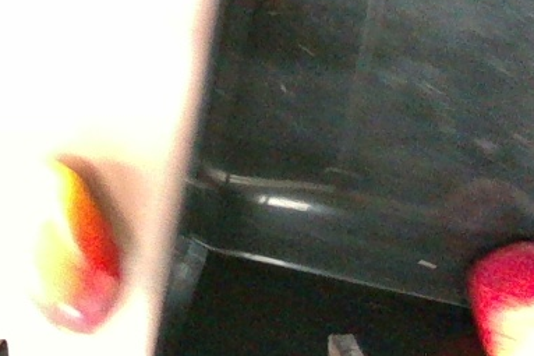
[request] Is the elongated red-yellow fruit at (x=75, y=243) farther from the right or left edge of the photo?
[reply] Right
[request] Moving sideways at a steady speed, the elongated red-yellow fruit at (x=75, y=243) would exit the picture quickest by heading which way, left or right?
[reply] Left
